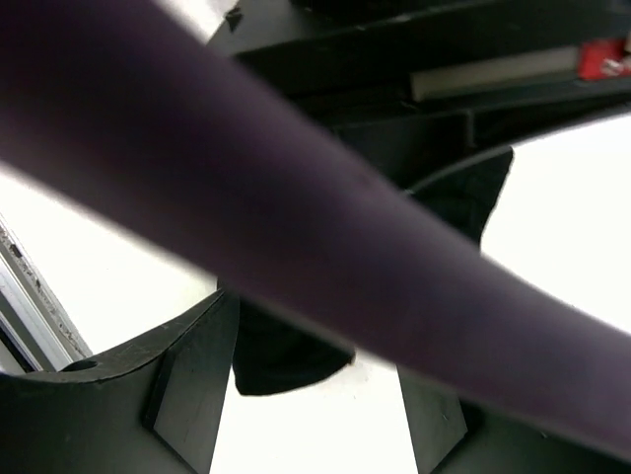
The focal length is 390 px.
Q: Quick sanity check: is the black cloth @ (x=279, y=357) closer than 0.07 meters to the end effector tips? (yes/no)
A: Yes.
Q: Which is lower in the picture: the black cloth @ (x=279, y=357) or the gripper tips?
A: The black cloth @ (x=279, y=357).
